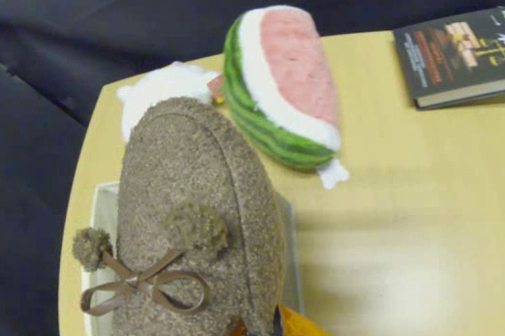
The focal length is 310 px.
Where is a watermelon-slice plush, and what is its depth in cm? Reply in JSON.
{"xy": [279, 79], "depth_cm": 36.5}
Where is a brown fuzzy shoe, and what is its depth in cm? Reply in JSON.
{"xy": [197, 266], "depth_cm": 11.0}
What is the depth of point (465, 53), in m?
0.38
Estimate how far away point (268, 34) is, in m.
0.39
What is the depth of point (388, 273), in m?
0.36
